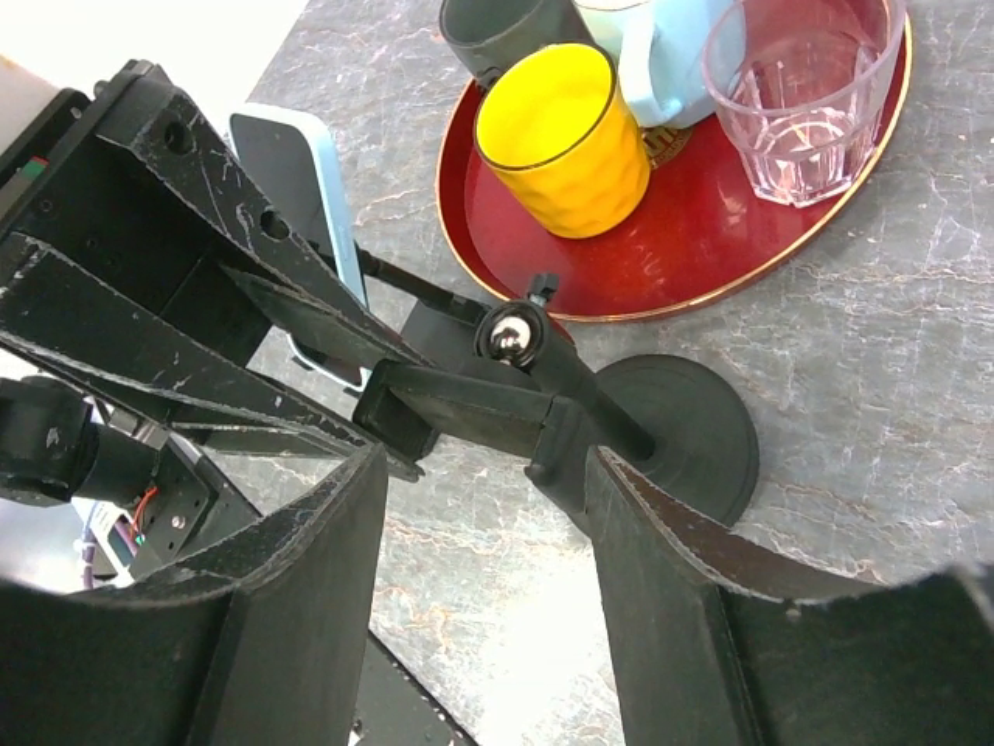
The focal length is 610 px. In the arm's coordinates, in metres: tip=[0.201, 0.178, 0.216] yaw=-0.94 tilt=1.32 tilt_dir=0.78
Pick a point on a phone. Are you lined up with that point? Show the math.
Phone: at (284, 146)
Where the gripper would land if lowered straight down: (681, 553)
Gap right in the image ~ -0.113 m
Gap up in the image ~ 0.167 m
Image right, in the arm's axes = (cos(yaw), sin(yaw)) = (cos(-0.94), sin(-0.94)) = (0.590, -0.808)
Image up, in the arm's axes = (-sin(yaw), cos(yaw)) = (0.808, 0.590)
Move = gap right * image right + gap up * image up = -0.113 * (0.590, -0.808) + 0.167 * (0.808, 0.590) = (0.068, 0.190) m
Target = tip + move = (0.201, 0.178) + (0.068, 0.190) = (0.269, 0.368) m
Length of the move = sqrt(0.068**2 + 0.190**2) = 0.202 m
Lined up (within 0.02 m)? 0.202 >= 0.02, so no
